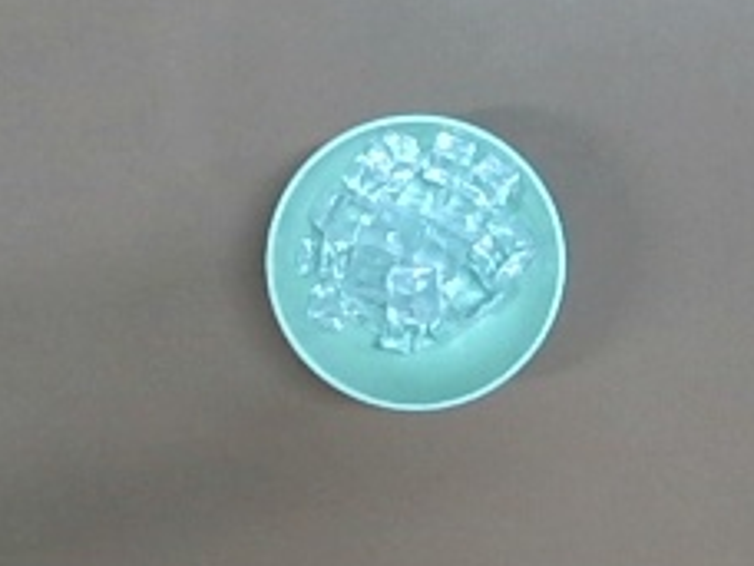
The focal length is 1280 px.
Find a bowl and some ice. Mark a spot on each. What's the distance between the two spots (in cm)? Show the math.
Bowl: at (302, 312), depth: about 59.3 cm
Ice: at (421, 249), depth: about 59.9 cm
Difference across the image: about 6.2 cm
Depth difference = 59.9 - 59.3 = 0.6 cm
Straight-line distance = sqrt(difference across the image^2 + depth difference^2) = sqrt(6.2^2 + 0.6^2) = 6.2 cm
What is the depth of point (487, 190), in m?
0.591
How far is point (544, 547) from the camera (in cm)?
65.2
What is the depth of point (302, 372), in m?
0.635
